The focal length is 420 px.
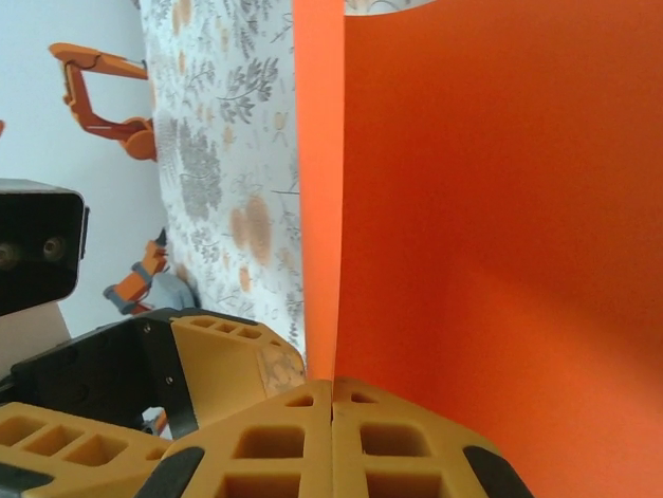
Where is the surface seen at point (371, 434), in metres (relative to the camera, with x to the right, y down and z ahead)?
(0.007, 0.032, 0.073)

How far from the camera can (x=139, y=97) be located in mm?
598

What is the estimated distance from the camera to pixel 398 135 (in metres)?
0.14

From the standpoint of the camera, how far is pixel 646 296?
90mm

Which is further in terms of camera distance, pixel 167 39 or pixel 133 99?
pixel 133 99

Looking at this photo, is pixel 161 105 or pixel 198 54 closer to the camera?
pixel 198 54

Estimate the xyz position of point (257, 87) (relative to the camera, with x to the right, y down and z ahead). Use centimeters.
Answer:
(-4.4, -9.5, 24.4)

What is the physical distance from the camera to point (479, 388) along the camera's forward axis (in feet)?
0.43

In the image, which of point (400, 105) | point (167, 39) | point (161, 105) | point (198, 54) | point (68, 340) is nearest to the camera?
point (400, 105)

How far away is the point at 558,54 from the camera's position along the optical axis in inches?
3.82

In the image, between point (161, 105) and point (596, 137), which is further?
point (161, 105)

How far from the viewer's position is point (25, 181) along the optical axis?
156mm

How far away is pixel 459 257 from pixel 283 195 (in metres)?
0.13

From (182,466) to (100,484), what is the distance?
4.5cm

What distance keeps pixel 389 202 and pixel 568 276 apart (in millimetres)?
65

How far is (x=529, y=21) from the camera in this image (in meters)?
0.10

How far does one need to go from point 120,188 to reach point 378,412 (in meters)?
0.63

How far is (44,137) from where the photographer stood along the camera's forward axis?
55.0 cm

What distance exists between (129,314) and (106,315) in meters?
0.03

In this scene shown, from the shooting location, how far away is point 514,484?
55 mm

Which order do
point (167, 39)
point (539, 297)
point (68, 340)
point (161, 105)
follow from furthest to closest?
point (161, 105) > point (167, 39) > point (68, 340) > point (539, 297)

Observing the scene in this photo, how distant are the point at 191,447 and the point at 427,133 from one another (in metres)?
0.11

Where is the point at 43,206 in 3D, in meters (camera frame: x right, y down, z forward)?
(-0.102, -0.015, 0.146)
